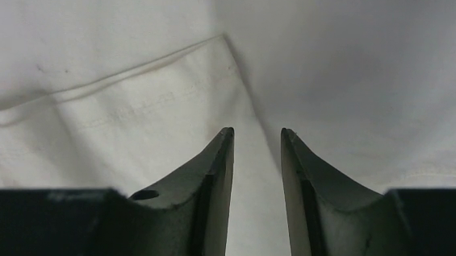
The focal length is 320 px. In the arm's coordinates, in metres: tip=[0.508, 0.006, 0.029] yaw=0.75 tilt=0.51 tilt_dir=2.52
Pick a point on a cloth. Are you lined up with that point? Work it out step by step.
Cloth: pixel (363, 10)
Where the gripper would land: (260, 117)
Error right in the picture ≈ 0.046 m
Error up in the picture ≈ 0.055 m
Picture right, in the arm's axes = (cos(yaw), sin(yaw)) = (cos(0.75), sin(0.75)) = (0.732, 0.682)
Picture up, in the arm's axes = (-sin(yaw), cos(yaw)) = (-0.682, 0.732)
Move = error right × picture right + error up × picture up = 0.046 × (0.732, 0.682) + 0.055 × (-0.682, 0.732) = (-0.004, 0.072) m
Goal = tip + move = (0.508, 0.006) + (-0.004, 0.072) = (0.504, 0.078) m
Length of the move = √((-0.004)² + 0.072²) = 0.072 m
Lined up (within 0.02 m)? 0.072 ≥ 0.02, so no
